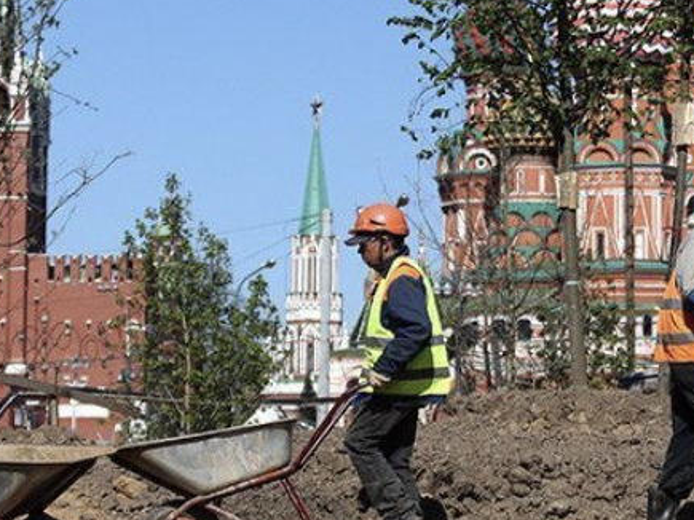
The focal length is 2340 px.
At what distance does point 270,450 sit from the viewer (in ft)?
37.6

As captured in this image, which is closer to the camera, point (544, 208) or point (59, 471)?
point (59, 471)

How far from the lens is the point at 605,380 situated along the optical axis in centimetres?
2954

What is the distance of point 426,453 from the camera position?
13.2m

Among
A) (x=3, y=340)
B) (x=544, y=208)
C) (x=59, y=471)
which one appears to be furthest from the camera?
(x=3, y=340)

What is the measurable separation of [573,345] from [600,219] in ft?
147

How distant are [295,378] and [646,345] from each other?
22.8m

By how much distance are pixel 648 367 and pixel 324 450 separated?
58.6 ft

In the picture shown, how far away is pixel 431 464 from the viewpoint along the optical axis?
12376mm

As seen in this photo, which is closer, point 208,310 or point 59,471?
point 59,471

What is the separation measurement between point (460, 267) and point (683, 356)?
99.1ft

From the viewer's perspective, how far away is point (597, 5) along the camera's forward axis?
1898 cm

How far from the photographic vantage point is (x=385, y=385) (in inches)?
434

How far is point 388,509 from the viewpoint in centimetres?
1113

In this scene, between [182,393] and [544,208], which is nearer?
[182,393]

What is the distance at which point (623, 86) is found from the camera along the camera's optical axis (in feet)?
62.1

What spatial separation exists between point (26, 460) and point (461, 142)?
9.38 meters

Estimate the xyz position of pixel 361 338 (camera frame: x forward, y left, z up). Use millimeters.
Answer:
(11000, -68, -370)

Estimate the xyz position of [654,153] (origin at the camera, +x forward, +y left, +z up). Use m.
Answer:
(63.59, -8.41, 2.89)

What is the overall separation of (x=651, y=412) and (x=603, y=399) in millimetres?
601

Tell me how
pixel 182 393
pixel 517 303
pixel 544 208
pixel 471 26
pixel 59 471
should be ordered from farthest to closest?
pixel 544 208 → pixel 182 393 → pixel 517 303 → pixel 471 26 → pixel 59 471

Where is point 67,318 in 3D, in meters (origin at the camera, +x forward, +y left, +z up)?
(74.98, 8.84, -1.84)

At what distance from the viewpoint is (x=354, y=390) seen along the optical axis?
36.1ft
